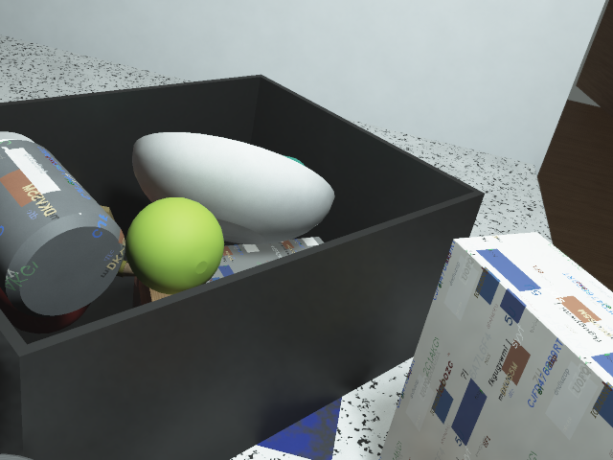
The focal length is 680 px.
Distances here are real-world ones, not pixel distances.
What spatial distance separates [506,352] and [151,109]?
1.434 feet

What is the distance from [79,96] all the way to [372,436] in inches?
15.33

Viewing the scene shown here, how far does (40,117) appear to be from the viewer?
58.9 centimetres

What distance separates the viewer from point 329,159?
0.697m

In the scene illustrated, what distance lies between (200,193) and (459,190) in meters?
0.223

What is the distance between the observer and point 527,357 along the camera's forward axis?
35.2 centimetres

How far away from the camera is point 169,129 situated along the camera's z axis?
69.3 centimetres

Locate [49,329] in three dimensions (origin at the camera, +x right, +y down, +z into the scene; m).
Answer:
(-0.211, 0.081, 0.553)

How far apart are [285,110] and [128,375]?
41.4 centimetres

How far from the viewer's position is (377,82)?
1137 millimetres

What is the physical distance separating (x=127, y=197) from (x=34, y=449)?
376mm

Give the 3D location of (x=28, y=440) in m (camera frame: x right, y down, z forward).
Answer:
(-0.145, 0.109, 0.350)

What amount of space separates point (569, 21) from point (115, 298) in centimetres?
79.6

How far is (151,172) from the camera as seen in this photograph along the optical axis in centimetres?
55.3

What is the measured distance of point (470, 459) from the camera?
0.399 meters

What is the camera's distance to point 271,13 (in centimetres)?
111.9

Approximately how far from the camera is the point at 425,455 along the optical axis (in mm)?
440

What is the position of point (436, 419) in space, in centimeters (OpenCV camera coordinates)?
(8.1, 11.8, 42.7)
